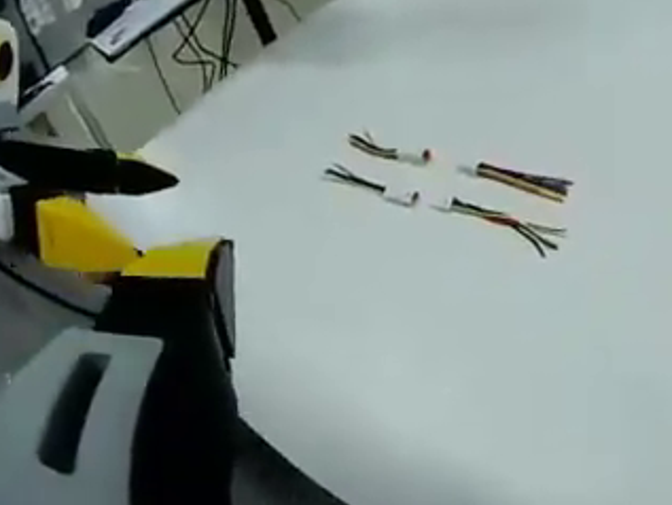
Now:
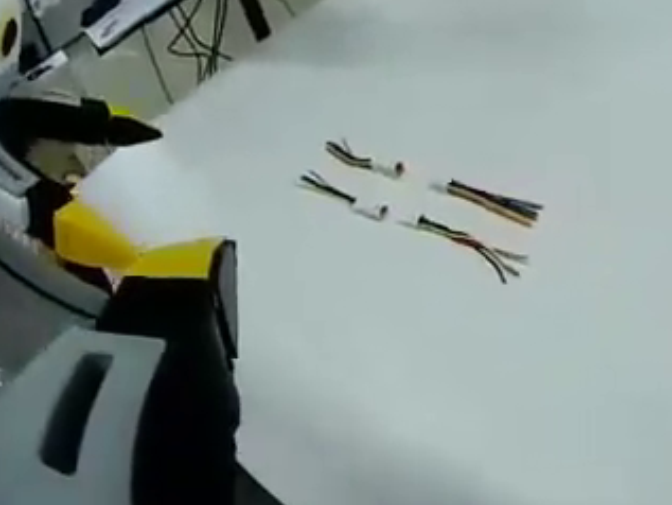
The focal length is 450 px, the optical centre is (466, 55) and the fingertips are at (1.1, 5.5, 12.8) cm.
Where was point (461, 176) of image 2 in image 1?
[488, 159]
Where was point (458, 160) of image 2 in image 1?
[483, 144]
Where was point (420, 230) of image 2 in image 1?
[454, 212]
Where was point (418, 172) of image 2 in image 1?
[445, 158]
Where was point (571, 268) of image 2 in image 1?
[604, 239]
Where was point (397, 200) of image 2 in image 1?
[427, 186]
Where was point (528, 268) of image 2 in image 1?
[566, 241]
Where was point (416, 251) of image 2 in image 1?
[448, 234]
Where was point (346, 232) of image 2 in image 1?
[376, 220]
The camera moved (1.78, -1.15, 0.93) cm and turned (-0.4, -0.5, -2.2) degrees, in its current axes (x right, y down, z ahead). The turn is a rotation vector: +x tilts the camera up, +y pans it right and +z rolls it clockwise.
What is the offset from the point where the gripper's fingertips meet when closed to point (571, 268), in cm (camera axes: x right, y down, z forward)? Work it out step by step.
Match in image 1: (604, 239)
Lens distortion: too large to triangulate
Depth by eye ≈ 22.1 cm
Right of the camera ≈ 5.7 cm
Down from the camera ≈ 11.6 cm
From the fingertips = (right, down, depth) - fingertips = (5.7, 11.6, 22.1) - (1.1, 5.5, 12.8) = (4.6, 6.1, 9.3) cm
Between the fingers? no
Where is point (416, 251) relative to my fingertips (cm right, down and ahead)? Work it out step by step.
Match in image 1: (448, 234)
Lens distortion: too large to triangulate
Depth by eye ≈ 25.7 cm
Right of the camera ≈ -3.1 cm
Down from the camera ≈ 12.1 cm
From the fingertips = (right, down, depth) - fingertips = (-3.1, 12.1, 25.7) - (1.1, 5.5, 12.8) = (-4.2, 6.6, 12.9) cm
Between the fingers? no
